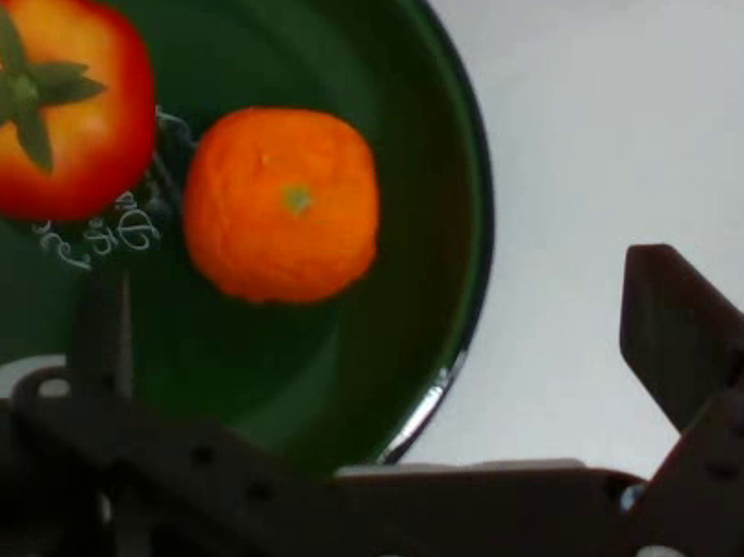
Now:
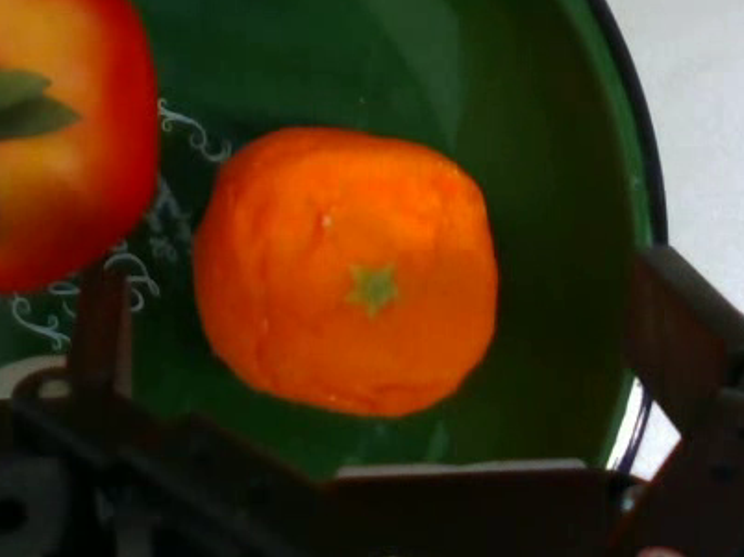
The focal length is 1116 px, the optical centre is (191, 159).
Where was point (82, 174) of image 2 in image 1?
[108, 128]
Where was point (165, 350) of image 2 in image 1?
[164, 277]
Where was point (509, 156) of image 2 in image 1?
[393, 135]
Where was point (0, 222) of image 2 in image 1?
[58, 157]
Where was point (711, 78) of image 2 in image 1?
[529, 84]
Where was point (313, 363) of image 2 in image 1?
[258, 248]
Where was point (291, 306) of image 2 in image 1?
[243, 211]
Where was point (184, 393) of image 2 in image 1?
[177, 306]
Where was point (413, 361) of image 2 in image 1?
[322, 244]
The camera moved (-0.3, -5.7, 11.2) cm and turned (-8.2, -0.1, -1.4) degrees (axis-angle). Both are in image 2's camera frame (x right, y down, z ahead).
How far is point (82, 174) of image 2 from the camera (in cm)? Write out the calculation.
In image 1: (108, 128)
Lens distortion: small
Corrected for the turn = (108, 128) rotated by (8.2, 0.1, 1.4) degrees = (112, -36)
Parallax in y = -36 − 174 = -210 px
Pixels from centre = -36 − 159 = -195 px
Depth = (focal length × move down − pixels from centre × move ahead) ÷ parallax = (1116 × (-5.7) − (-195) × 11.2) ÷ (-210) = (-6361.2 − (-2184)) ÷ (-210) = -4177.2 ÷ (-210) = 19.9 cm
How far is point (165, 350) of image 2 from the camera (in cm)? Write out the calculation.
In image 1: (164, 277)
Lens distortion: small
Corrected for the turn = (164, 277) rotated by (8.2, 0.1, 1.4) degrees = (165, 116)
Parallax in y = 116 − 350 = -234 px
Pixels from centre = 116 − 159 = -43 px
Depth = (focal length × move down − pixels from centre × move ahead) ÷ parallax = (1116 × (-5.7) − (-43) × 11.2) ÷ (-234) = (-6361.2 − (-481.6)) ÷ (-234) = -5879.6 ÷ (-234) = 25.1 cm
